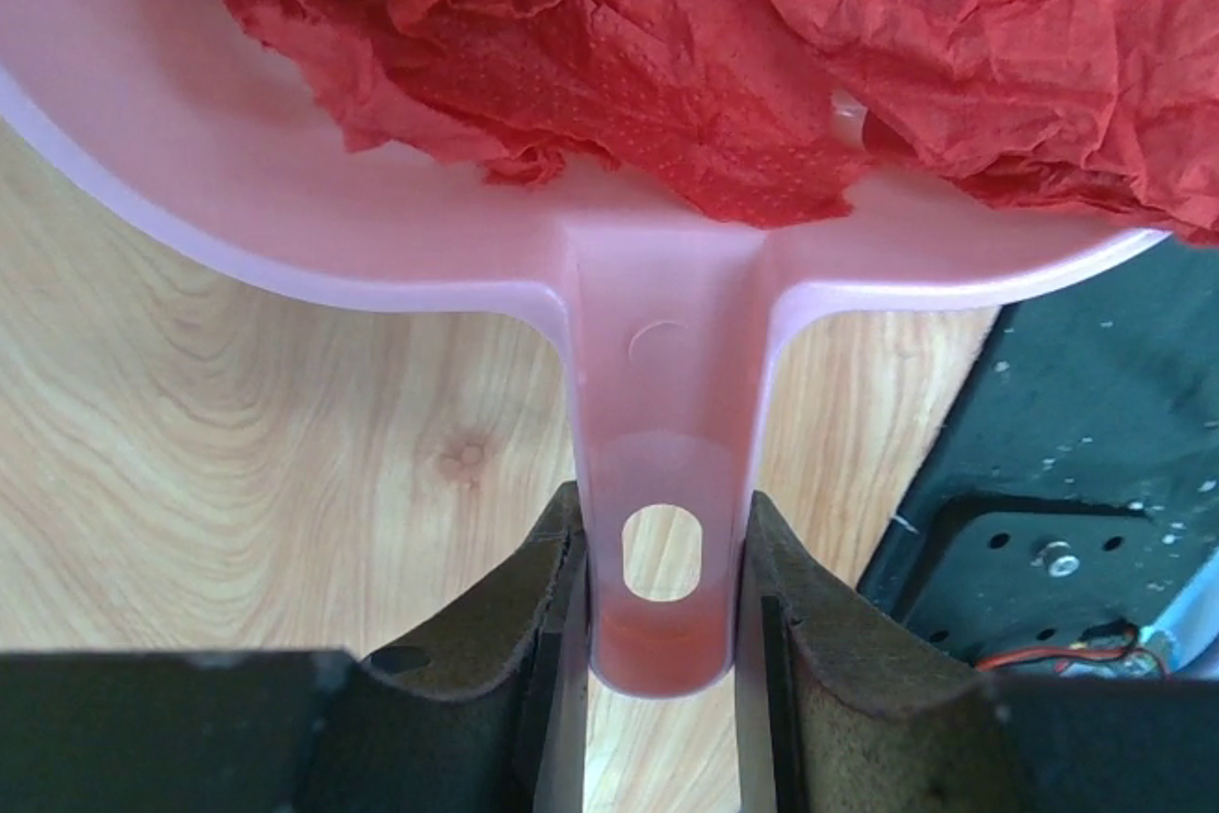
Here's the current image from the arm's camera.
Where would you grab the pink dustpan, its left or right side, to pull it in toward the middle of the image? Right.
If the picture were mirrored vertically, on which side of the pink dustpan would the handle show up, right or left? Right.
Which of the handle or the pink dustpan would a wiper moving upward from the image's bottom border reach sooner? The handle.
